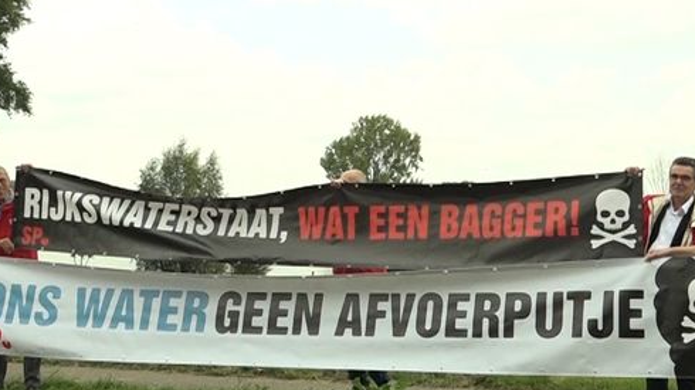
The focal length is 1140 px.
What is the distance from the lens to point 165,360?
8.30 metres

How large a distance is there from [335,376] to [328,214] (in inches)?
141

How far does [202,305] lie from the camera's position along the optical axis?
27.6 ft

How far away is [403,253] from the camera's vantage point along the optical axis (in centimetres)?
821

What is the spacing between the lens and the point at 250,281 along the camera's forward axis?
8377 mm

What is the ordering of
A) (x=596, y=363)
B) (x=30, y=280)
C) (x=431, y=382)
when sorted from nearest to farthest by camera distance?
(x=596, y=363), (x=30, y=280), (x=431, y=382)

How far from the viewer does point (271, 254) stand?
8.45 metres

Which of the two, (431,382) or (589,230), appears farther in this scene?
(431,382)

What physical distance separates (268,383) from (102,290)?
2741mm

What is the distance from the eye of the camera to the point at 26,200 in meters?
9.01

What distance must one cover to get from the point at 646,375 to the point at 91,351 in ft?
13.0

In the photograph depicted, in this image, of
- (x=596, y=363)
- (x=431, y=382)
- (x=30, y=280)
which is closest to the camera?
(x=596, y=363)

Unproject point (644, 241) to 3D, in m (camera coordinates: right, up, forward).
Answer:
(2.00, -0.31, 7.66)

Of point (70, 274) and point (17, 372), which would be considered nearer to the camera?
point (70, 274)

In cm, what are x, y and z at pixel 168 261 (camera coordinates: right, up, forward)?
(-137, -51, 872)

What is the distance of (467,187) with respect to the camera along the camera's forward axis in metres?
8.14

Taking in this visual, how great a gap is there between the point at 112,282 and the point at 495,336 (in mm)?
2924

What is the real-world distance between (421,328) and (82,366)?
514cm

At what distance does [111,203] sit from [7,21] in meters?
42.8

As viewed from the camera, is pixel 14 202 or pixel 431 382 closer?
pixel 14 202

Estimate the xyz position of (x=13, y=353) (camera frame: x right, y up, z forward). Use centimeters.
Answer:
(-248, -118, 851)

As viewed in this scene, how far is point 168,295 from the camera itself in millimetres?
8487

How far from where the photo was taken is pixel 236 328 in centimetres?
829
